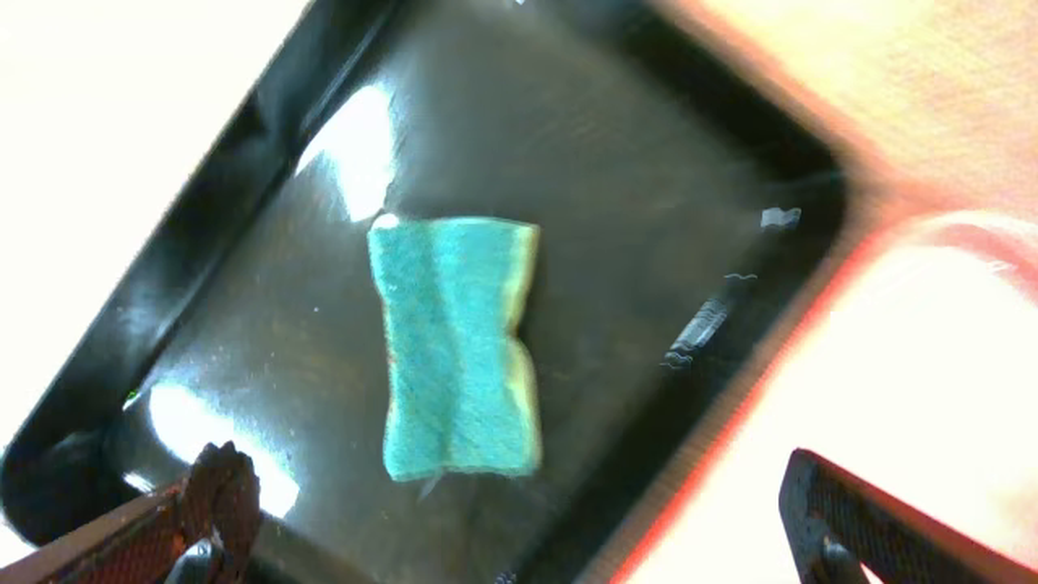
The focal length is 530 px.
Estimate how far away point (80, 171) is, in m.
0.197
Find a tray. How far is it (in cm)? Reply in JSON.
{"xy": [549, 114], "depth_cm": 19.9}
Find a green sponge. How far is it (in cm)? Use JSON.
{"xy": [451, 265], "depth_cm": 19.5}
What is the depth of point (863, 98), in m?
0.204
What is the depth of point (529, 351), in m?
0.209
